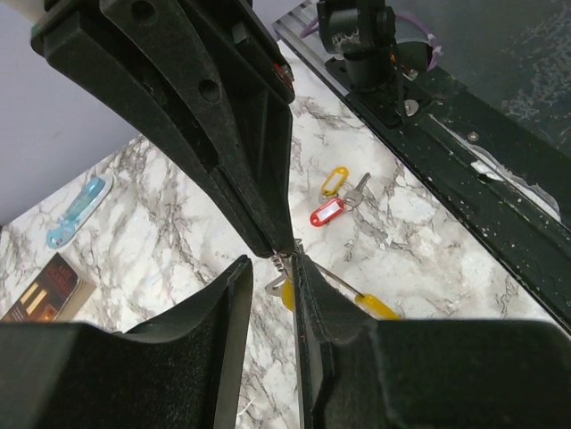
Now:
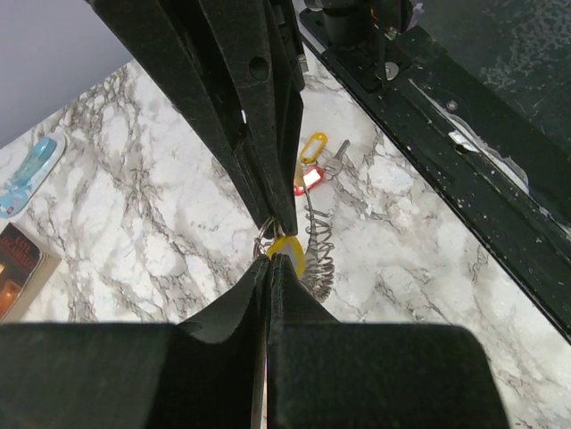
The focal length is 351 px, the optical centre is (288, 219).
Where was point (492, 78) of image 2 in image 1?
[515, 109]
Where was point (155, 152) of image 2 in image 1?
[188, 188]
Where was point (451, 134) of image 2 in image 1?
[473, 164]
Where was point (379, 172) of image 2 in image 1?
[400, 203]
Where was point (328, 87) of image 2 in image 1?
[351, 125]
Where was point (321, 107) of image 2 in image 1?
[343, 144]
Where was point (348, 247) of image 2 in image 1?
[367, 276]
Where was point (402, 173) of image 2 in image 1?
[423, 203]
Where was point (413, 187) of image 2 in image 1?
[434, 216]
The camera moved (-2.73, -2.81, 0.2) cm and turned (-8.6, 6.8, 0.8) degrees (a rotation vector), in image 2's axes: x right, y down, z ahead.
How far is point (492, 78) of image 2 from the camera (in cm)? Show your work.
Match in image 1: (515, 109)
Lens distortion: small
Corrected for the turn = (515, 109) rotated by (8.6, -6.8, -0.8) degrees = (469, 55)
Shift in x = 469 - 492 = -23 px
Pixels from centre = 469 - 288 = 181 px
Depth = (focal length * move right - pixels from centre * move ahead) / shift = (351 * (-2.73) - 181 * 0.2) / (-23) = (-958.23 - 36.2) / (-23) = -994.43 / (-23) = 43.2 cm
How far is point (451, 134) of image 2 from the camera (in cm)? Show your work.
Match in image 1: (473, 164)
Lens distortion: small
Corrected for the turn = (473, 164) rotated by (8.6, -6.8, -0.8) degrees = (427, 110)
Shift in x = 427 - 451 = -24 px
Pixels from centre = 427 - 288 = 139 px
Depth = (focal length * move right - pixels from centre * move ahead) / shift = (351 * (-2.73) - 139 * 0.2) / (-24) = (-958.23 - 27.8) / (-24) = -986.03 / (-24) = 41.1 cm
